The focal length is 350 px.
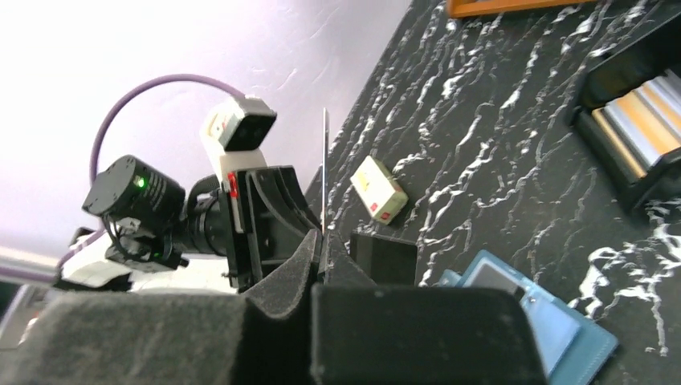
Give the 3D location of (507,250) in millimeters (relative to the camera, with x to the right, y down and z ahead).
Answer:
(184, 60, 382)

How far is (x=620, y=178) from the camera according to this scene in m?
0.294

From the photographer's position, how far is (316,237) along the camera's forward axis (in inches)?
5.31

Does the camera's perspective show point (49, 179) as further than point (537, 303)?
Yes

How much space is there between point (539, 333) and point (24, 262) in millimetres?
819

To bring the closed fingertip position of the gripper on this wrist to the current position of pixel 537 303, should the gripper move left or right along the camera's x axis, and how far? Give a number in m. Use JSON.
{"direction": "right", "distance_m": 0.194}

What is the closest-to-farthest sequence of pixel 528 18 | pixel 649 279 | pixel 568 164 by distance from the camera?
pixel 649 279 < pixel 568 164 < pixel 528 18

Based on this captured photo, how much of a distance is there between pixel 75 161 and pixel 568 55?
31.83 inches

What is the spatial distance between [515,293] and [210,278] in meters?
0.411

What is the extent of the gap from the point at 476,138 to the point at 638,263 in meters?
0.240

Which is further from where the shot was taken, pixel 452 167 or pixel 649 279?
pixel 452 167

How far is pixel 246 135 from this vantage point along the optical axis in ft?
0.944

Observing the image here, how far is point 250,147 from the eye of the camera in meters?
0.303

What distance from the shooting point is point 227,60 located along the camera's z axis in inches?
27.16

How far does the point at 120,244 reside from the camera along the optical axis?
0.340 meters

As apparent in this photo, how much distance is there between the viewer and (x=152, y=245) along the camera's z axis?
33.9cm

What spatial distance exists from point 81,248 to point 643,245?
0.639m

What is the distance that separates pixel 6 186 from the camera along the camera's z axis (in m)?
0.608

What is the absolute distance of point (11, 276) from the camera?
0.612 m

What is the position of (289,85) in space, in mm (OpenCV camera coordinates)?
(-112, -241, 755)

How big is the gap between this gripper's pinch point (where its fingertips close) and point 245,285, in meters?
0.161

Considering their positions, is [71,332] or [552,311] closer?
[71,332]

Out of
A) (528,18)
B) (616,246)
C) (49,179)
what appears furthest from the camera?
(49,179)

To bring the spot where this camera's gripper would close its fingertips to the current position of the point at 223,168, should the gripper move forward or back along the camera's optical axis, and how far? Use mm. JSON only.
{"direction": "forward", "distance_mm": 132}

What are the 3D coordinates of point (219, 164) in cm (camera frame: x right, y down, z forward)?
(-9.8, -2.5, 27.9)

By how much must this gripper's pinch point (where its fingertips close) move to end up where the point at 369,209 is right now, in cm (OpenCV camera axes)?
(5.1, 0.4, 39.3)

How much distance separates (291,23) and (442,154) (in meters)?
0.432
